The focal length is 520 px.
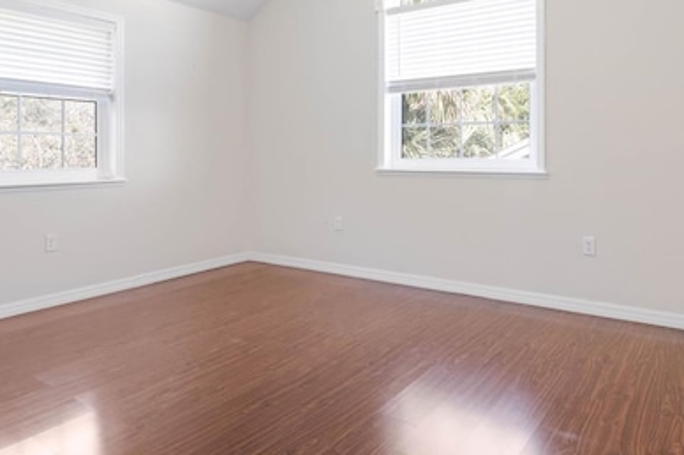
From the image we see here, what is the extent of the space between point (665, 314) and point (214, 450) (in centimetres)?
268

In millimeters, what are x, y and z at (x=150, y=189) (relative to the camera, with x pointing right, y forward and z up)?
(-1536, 4237, 319)

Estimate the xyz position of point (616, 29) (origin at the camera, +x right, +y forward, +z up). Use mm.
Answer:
(1699, 3106, 1231)

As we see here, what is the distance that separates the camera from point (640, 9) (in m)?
3.01

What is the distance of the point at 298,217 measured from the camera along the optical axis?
4745mm

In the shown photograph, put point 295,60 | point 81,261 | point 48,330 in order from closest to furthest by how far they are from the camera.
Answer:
point 48,330 < point 81,261 < point 295,60

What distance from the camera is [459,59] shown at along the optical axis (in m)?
3.80

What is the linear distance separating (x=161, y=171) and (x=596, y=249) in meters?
3.30

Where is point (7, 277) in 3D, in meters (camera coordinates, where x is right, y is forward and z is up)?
(-2.13, 3.44, -0.30)

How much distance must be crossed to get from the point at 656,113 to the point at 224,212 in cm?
352

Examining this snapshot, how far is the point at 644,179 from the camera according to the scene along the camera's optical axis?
3.13m

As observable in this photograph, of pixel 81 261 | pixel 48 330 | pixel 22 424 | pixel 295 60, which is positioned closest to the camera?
pixel 22 424

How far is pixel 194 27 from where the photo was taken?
14.5ft

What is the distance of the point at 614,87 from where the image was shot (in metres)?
3.16

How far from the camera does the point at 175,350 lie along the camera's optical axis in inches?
113

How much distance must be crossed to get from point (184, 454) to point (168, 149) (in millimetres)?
2952

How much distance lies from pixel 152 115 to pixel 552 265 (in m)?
3.21

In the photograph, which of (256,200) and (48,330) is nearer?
(48,330)

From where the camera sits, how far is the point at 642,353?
276 cm

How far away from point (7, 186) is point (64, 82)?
822mm

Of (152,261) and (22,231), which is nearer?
(22,231)

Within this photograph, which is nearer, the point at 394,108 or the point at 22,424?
the point at 22,424

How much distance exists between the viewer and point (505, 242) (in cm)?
368
